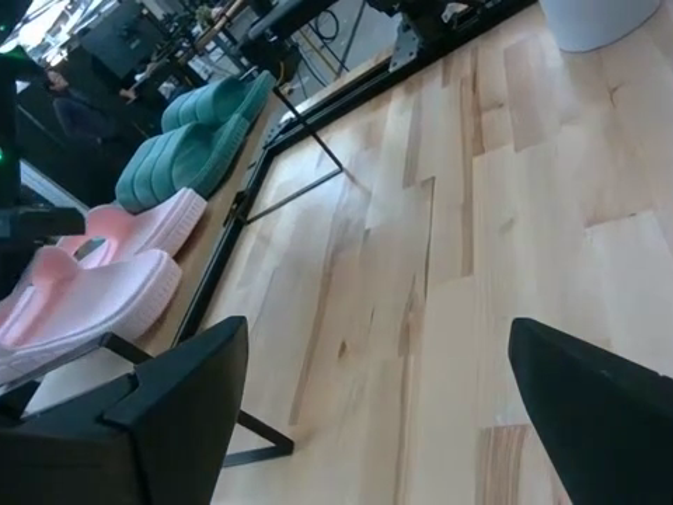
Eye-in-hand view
Give me the depth of the point at (x=164, y=58). Use inches. Leave out the unit. 146.3
Depth of the point at (x=425, y=39) from the viewer? Use inches. Leave out the unit. 26.5
Does the point at (x=439, y=295) fall at a range of less than 31 inches from the camera? yes
From the camera's point of view, is the point at (x=634, y=122) or the point at (x=335, y=191) farther away? point at (x=335, y=191)
